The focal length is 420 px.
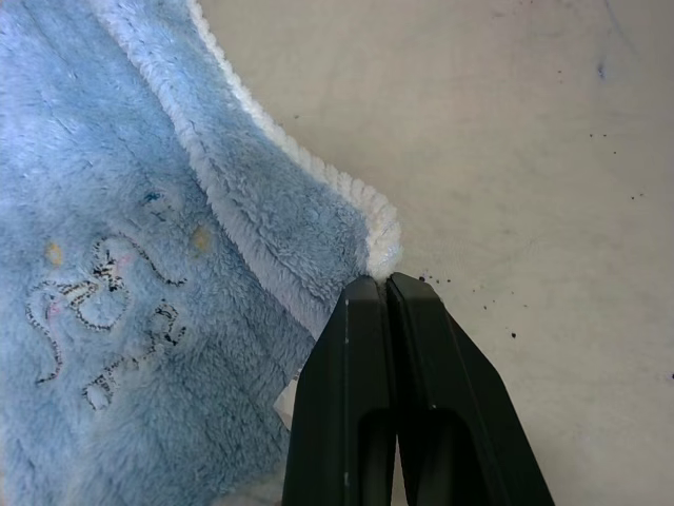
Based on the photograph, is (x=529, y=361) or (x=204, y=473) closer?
(x=204, y=473)

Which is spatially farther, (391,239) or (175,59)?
(175,59)

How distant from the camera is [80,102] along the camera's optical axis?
0.129 meters

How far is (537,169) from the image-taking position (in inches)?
5.45

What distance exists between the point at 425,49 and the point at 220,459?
0.492 ft

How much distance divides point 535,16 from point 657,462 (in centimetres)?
15.4

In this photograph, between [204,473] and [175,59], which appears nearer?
[204,473]

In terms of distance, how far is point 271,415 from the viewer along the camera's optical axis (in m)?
0.095

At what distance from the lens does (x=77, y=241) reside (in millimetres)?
116

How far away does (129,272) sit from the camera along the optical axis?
11.3 centimetres

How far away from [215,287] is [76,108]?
0.077 meters

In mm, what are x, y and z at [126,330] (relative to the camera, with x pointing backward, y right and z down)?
(-106, -54, 20)

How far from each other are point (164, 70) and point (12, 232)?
0.066 m

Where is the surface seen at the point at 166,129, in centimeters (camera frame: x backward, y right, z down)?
(-12.7, -5.3, -3.9)

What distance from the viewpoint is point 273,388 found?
9.8 cm

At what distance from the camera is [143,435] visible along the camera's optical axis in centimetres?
9.1

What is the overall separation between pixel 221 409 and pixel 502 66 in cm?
14.7

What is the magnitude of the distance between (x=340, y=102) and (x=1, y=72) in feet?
0.359

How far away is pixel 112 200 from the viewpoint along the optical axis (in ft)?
0.388

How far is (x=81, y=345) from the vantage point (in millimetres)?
107

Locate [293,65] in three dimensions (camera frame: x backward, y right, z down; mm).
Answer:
(-153, -16, -70)
